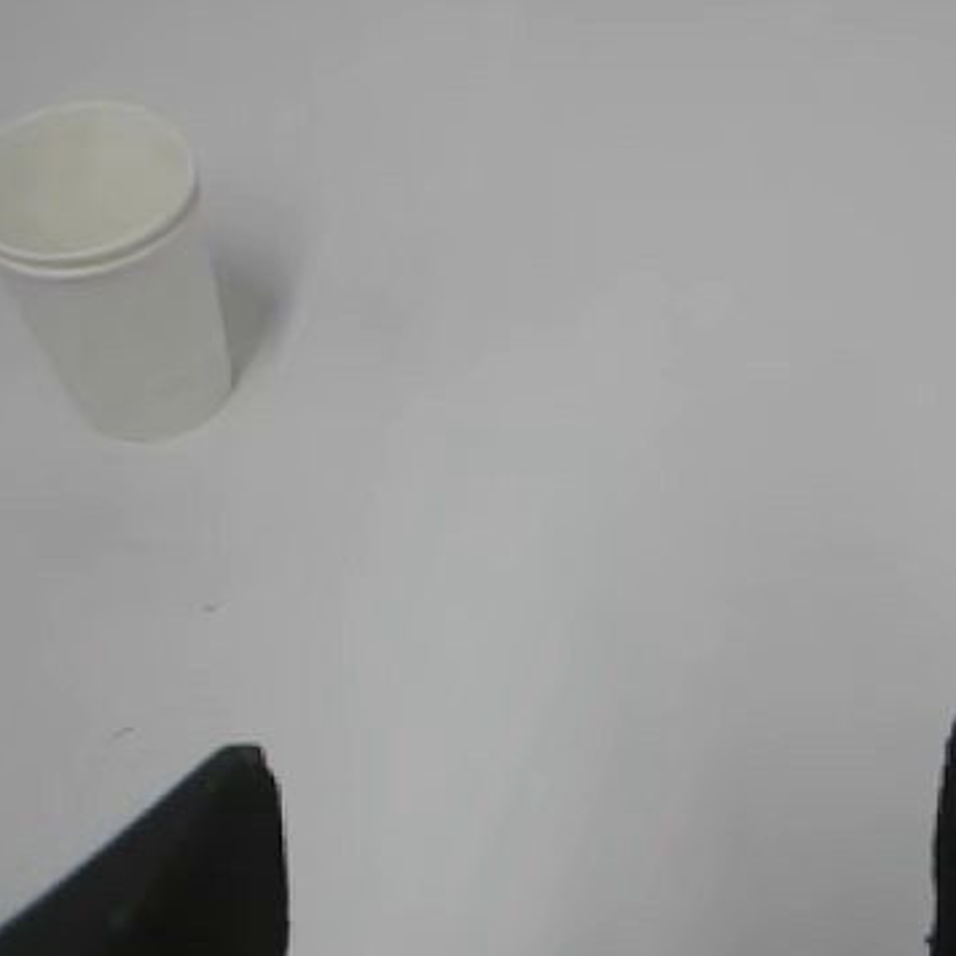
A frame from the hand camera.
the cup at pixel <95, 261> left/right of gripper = left
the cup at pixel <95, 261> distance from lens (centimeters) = 38
